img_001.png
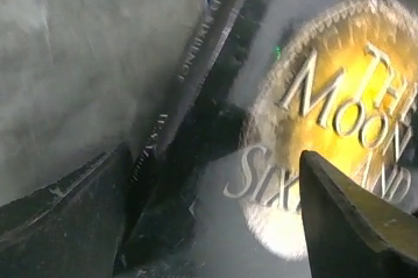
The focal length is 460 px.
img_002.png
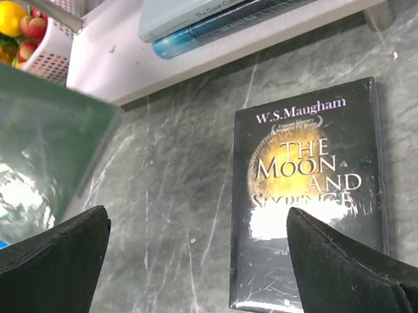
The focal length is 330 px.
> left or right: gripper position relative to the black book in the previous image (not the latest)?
left
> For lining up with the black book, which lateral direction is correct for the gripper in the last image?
right
